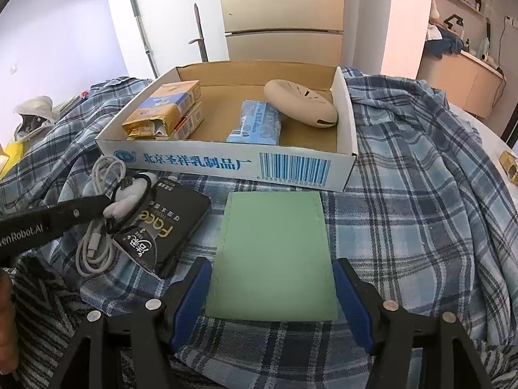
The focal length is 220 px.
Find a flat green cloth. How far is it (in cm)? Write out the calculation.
Location: (274, 247)
Endpoints: (214, 256), (331, 256)
Apparent span = 331 − 214 = 117 px
Real span ≈ 7.2 cm
Distance = focal length × real span / apparent span = 220 × 7.2 / 117 = 13.5 cm
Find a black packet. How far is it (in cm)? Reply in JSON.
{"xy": [167, 222], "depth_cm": 12.9}
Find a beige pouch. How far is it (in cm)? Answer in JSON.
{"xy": [301, 102], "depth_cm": 18.3}
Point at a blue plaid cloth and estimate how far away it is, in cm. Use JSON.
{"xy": [414, 186], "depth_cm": 16.6}
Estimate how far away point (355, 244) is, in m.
0.14
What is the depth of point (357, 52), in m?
1.13
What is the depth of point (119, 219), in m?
0.13
